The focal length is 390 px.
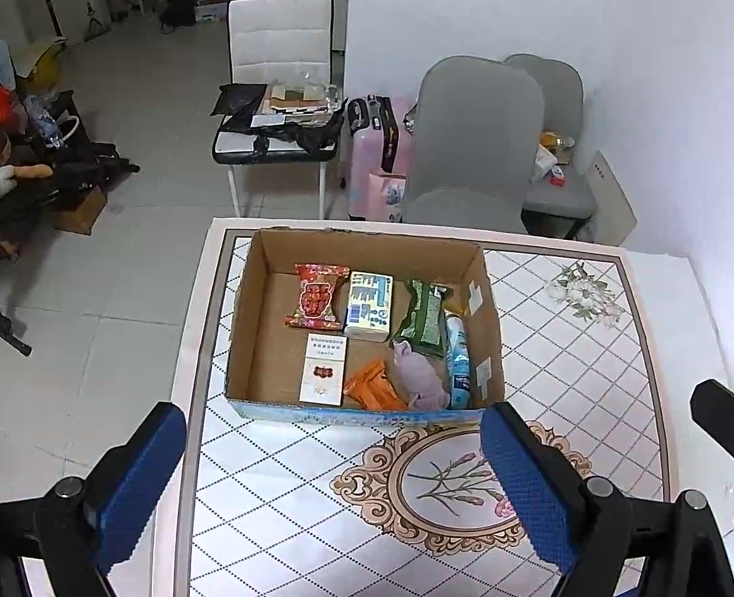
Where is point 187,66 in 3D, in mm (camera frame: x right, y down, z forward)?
(-1280, -1719, 2254)

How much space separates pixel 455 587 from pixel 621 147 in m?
1.372

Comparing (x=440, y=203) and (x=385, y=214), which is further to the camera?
(x=385, y=214)

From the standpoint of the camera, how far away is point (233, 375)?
0.440 meters

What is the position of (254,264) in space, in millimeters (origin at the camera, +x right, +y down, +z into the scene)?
(-157, -48, 524)

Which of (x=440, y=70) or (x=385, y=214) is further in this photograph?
(x=385, y=214)

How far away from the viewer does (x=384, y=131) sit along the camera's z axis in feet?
3.911

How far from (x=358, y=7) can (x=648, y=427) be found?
139.8 cm

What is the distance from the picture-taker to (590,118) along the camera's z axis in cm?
123.5

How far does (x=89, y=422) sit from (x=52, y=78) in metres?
3.142

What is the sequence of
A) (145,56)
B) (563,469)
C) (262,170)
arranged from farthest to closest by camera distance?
1. (145,56)
2. (262,170)
3. (563,469)

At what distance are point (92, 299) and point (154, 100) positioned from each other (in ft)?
4.944

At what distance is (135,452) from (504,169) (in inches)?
46.37

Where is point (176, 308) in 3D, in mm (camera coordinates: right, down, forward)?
(-711, 40, 1326)

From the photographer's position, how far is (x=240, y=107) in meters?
1.248

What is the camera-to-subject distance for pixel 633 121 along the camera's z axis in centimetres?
98.5

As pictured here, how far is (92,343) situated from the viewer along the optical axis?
1210mm

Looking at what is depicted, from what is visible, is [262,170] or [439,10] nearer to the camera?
[439,10]

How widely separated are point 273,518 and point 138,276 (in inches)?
50.76

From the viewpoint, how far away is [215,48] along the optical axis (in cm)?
240.8

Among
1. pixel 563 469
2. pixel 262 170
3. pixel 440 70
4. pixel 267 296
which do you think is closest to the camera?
pixel 563 469

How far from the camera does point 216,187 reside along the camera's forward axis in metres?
1.645

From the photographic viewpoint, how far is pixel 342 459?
19.28 inches
